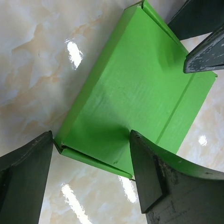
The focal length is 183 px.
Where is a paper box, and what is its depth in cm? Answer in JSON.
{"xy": [138, 93], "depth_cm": 14.7}
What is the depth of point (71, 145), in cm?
13.4
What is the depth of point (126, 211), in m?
0.218
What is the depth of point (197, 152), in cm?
25.5
